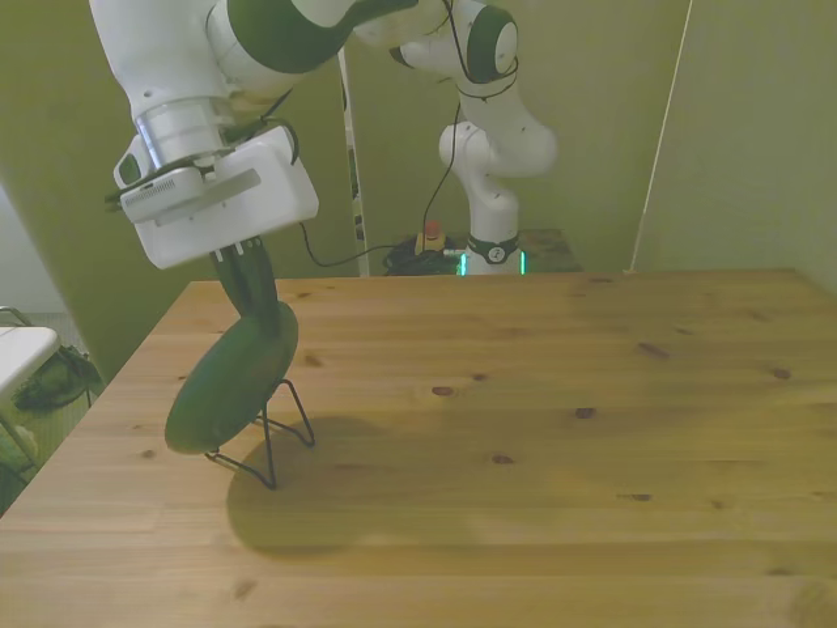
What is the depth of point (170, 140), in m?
0.436
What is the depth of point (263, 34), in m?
0.423
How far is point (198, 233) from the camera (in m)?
0.486
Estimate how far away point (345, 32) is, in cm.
46.5
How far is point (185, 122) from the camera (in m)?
0.435
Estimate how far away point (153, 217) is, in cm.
50.6
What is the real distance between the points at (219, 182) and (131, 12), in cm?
14.4
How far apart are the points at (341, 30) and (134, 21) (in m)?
0.169
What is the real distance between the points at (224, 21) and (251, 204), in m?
0.160
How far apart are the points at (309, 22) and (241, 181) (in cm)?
14.4
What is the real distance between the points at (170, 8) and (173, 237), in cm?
19.7
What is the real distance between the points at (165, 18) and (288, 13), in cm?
10.4
